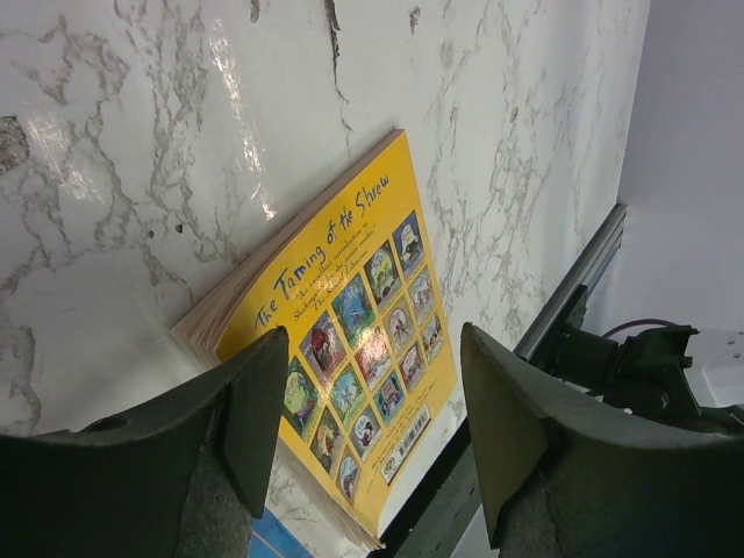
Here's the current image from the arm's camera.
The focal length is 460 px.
From the fingertips, how far forward (along the gripper axis) is the yellow book at 344,276?

4.4 centimetres.

Which direction, left or right, aligns the end effector with the yellow book at 344,276?

Left.

